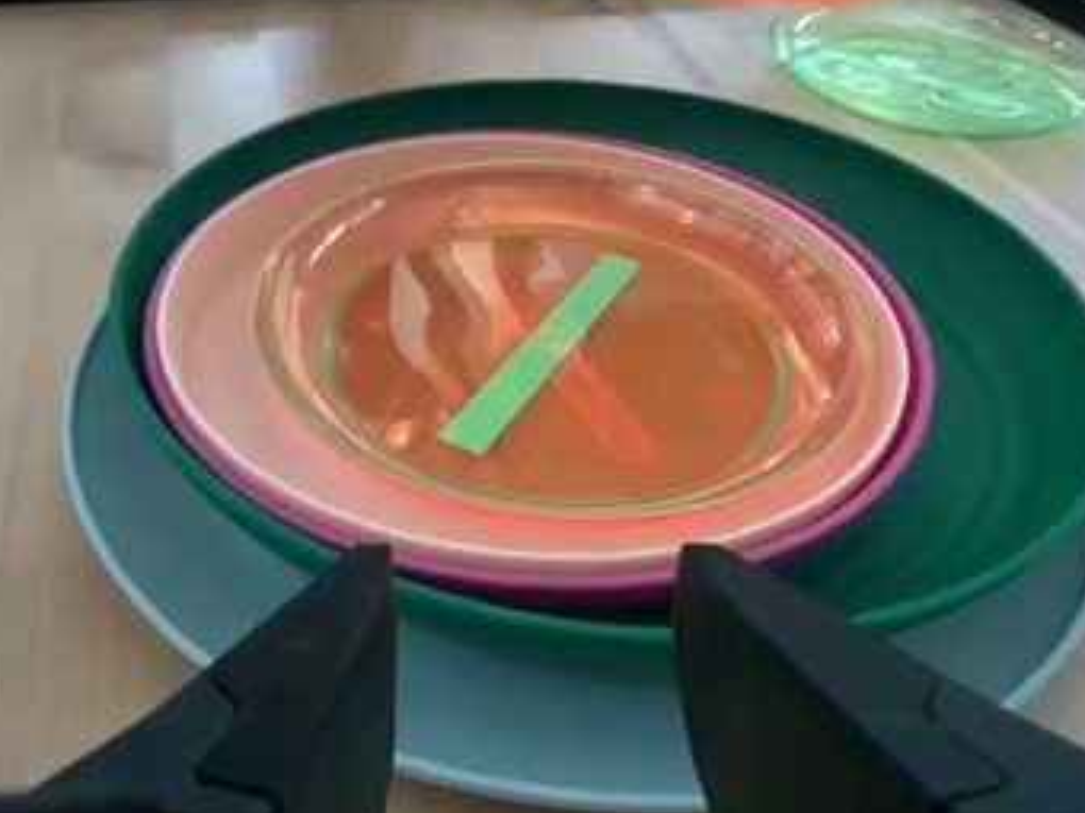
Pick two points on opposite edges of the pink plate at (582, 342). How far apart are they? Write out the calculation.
True size ~ 18.5 cm
Edges: (151, 361), (930, 361)
Apparent size = 930 - 151 = 779 px
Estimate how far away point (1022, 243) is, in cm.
28.8
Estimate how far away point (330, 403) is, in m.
0.24
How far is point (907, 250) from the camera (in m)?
0.31
